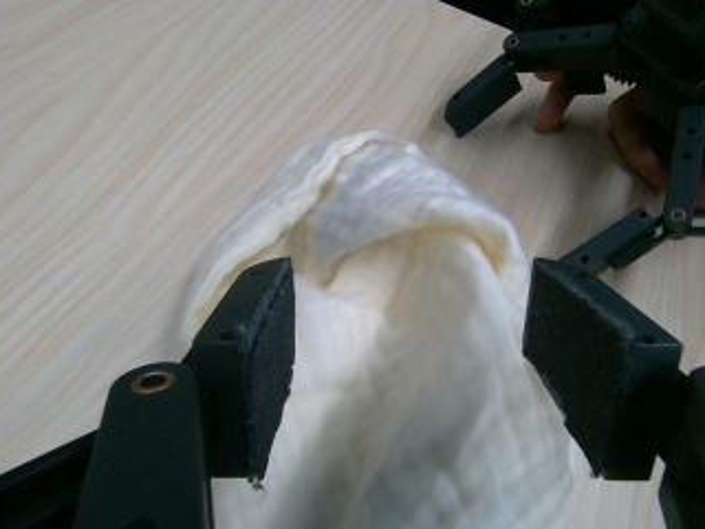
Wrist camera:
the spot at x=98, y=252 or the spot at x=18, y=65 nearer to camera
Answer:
spot at x=98, y=252
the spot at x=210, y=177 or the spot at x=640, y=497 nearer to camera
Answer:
spot at x=640, y=497
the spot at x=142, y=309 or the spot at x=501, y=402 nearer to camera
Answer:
spot at x=501, y=402
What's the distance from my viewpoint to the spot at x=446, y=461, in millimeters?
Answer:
137
